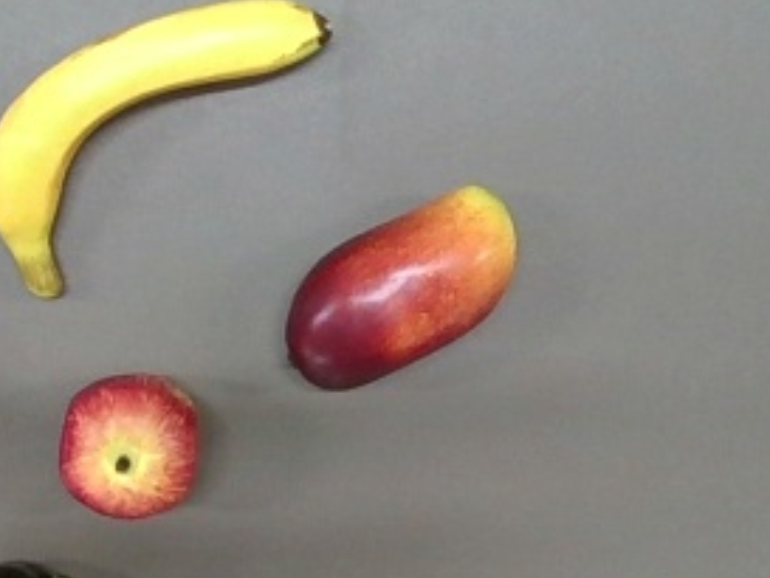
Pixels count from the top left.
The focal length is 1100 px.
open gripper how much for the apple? 64 millimetres
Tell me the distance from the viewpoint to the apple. 500 millimetres
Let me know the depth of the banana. 508 millimetres
